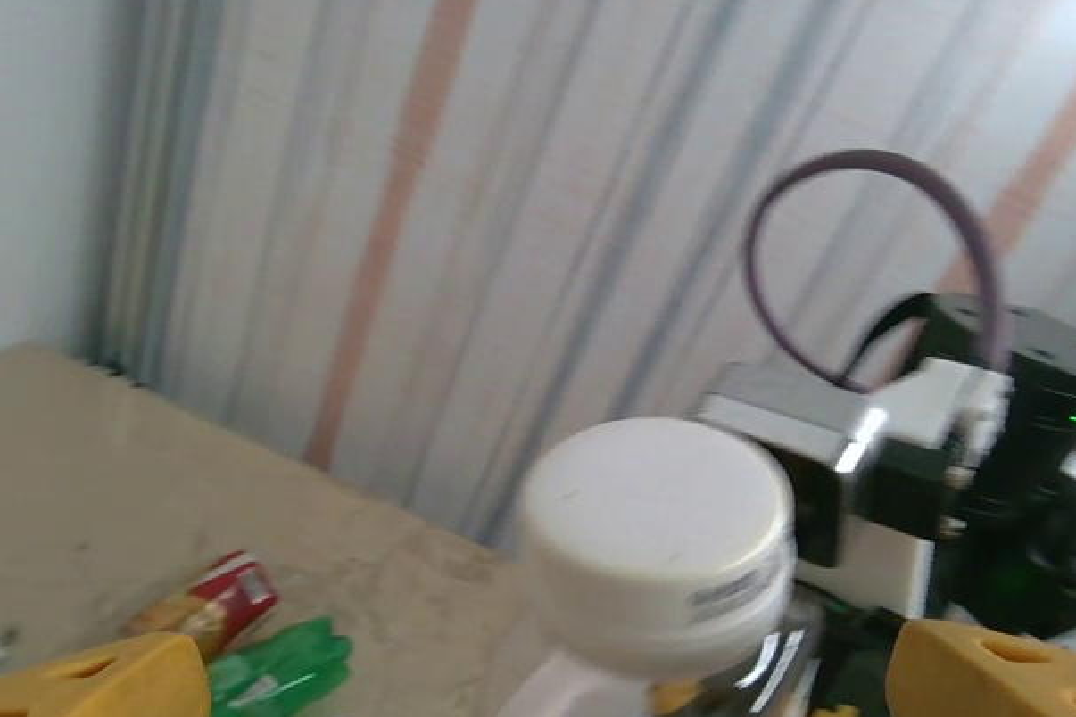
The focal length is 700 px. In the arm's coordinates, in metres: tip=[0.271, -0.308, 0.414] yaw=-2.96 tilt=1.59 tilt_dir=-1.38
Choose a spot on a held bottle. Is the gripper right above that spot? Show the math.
Held bottle: at (657, 550)
Spot straight below the gripper: (539, 655)
Error right in the picture ≈ 0.010 m
Error up in the picture ≈ 0.005 m
Picture right, in the arm's axes = (cos(yaw), sin(yaw)) = (cos(-2.96), sin(-2.96)) = (-0.984, -0.181)
Picture up, in the arm's axes = (-sin(yaw), cos(yaw)) = (0.181, -0.984)
Move = error right × picture right + error up × picture up = 0.010 × (-0.984, -0.181) + 0.005 × (0.181, -0.984) = (-0.009, -0.007) m
Goal = tip + move = (0.271, -0.308) + (-0.009, -0.007) = (0.262, -0.315) m
Length of the move = √((-0.009)² + (-0.007)²) = 0.011 m
Lined up (within 0.02 m)? 0.011 < 0.02, so yes
